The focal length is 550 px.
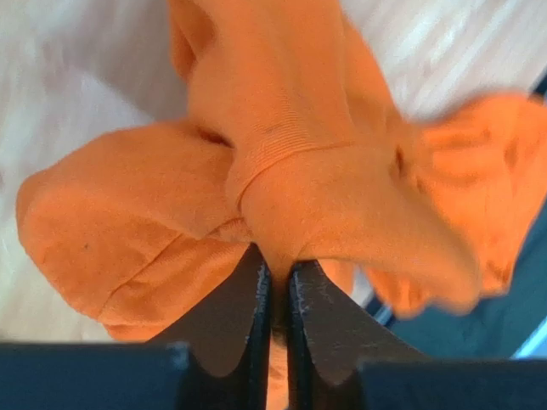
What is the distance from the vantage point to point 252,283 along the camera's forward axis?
0.104 metres

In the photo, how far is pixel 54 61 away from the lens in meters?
0.320

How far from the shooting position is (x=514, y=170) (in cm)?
38.8

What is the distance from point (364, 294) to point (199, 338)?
362mm

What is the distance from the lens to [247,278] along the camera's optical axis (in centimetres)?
10.6

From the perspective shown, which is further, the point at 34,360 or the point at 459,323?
the point at 459,323

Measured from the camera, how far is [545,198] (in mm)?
406

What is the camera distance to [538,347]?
1.545 ft

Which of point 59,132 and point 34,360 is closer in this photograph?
point 34,360

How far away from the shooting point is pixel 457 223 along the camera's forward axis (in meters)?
0.384

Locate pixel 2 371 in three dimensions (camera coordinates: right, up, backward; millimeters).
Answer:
(-16, -10, -33)

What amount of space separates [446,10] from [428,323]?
0.794 feet

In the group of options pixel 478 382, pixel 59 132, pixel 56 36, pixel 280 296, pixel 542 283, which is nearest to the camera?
pixel 478 382

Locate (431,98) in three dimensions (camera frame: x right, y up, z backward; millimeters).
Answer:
(105, 71, -362)

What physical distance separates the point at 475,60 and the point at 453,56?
16mm

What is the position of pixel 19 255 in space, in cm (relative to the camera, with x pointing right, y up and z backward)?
(-17.0, -3.3, -37.3)

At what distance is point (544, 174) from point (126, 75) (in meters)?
0.297

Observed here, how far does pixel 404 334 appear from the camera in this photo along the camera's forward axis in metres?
0.447

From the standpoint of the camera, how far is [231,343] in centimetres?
7.6

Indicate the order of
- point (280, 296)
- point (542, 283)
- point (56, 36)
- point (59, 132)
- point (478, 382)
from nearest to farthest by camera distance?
1. point (478, 382)
2. point (280, 296)
3. point (56, 36)
4. point (59, 132)
5. point (542, 283)

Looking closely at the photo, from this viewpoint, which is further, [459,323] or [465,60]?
[459,323]

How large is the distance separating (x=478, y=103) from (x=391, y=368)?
36.2 centimetres

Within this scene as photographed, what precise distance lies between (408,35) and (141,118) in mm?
176
